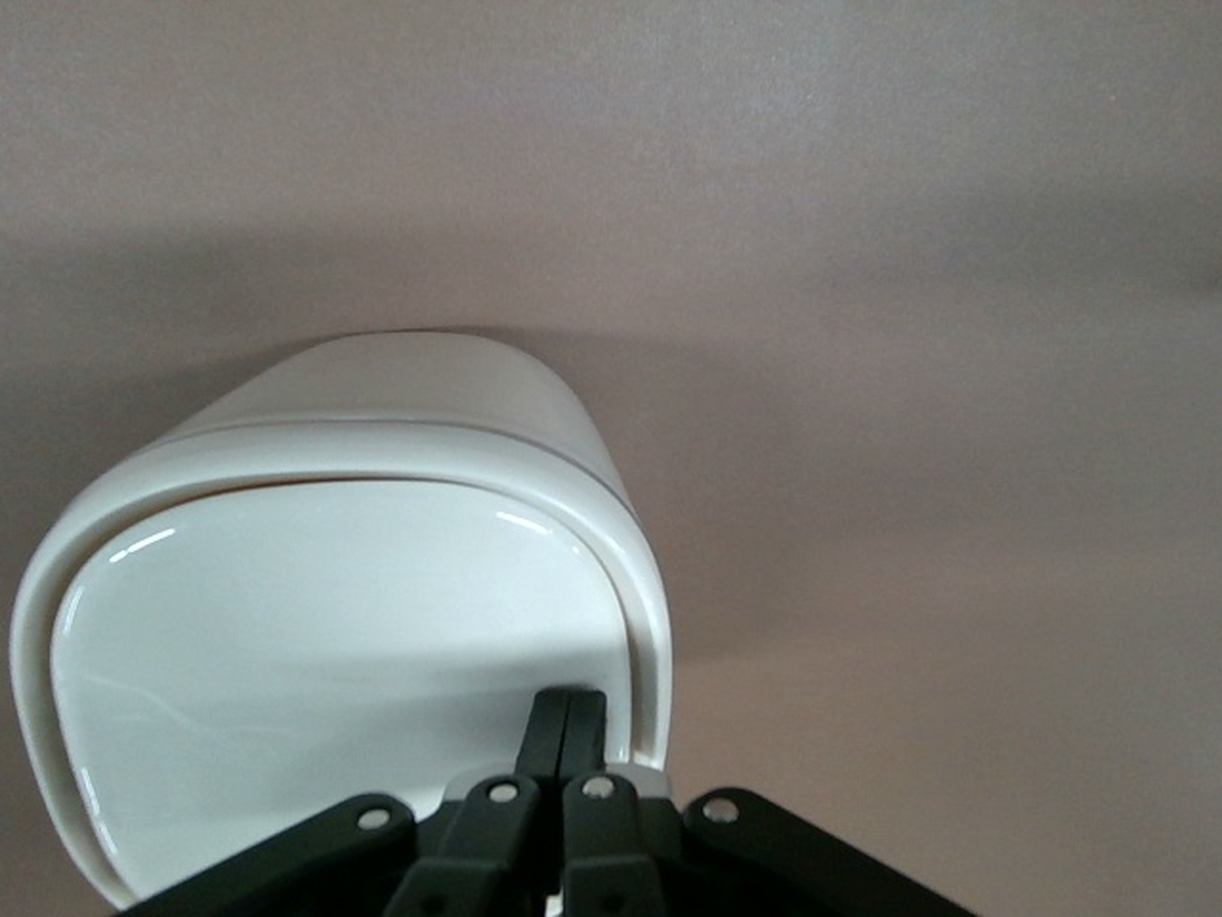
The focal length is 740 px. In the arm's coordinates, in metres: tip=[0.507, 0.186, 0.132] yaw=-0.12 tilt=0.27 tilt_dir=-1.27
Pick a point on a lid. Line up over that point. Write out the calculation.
Lid: pixel (273, 650)
Where the gripper would land: (554, 476)
Offset right in the image ~ -0.057 m
Offset up in the image ~ 0.021 m, after correcting for the viewing angle (in raw pixels, the point is below the landing spot)
Image right, in the arm's axes = (cos(yaw), sin(yaw)) = (cos(-0.12), sin(-0.12)) = (0.993, -0.120)
Image up, in the arm's axes = (-sin(yaw), cos(yaw)) = (0.120, 0.993)
Move = offset right * image right + offset up * image up = -0.057 * (0.993, -0.120) + 0.021 * (0.120, 0.993) = (-0.054, 0.028) m
Target = tip + move = (0.507, 0.186) + (-0.054, 0.028) = (0.453, 0.214) m
Length of the move = sqrt((-0.054)**2 + 0.028**2) = 0.061 m
Lined up already (within 0.02 m)? 0.061 >= 0.02, so no
